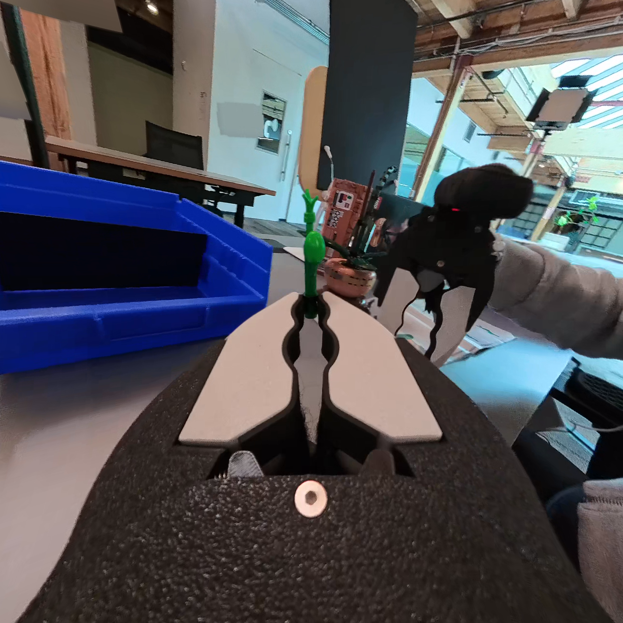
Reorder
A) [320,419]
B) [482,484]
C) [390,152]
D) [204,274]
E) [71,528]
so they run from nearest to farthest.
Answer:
[482,484], [320,419], [71,528], [204,274], [390,152]

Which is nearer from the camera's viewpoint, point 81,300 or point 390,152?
point 81,300

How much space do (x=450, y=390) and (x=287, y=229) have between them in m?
5.151

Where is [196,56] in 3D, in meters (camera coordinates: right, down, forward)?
(-1.776, -3.935, 4.152)

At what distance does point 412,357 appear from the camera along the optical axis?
0.285 ft

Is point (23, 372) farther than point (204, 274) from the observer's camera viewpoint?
No

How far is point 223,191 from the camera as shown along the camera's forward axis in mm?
1948

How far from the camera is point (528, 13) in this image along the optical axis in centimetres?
334.9

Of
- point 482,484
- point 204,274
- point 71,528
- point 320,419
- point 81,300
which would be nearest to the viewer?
point 482,484

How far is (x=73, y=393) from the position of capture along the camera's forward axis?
0.187m

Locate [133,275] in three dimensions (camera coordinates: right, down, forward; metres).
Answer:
(-0.211, -0.043, 0.318)

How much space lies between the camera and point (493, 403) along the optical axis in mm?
298

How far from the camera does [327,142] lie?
0.553 metres

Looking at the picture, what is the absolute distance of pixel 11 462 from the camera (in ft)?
0.465

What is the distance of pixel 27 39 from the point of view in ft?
5.354

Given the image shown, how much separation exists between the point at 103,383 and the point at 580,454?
1.930 metres

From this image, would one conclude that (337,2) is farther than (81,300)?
Yes

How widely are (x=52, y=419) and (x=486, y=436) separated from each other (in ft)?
0.764

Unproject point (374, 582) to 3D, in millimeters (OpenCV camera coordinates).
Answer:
(10, 41, 40)

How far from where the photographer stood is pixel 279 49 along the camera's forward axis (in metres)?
4.118

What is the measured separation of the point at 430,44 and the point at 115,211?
5.953m

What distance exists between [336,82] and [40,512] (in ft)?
2.314

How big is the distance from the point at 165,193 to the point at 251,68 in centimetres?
507.4
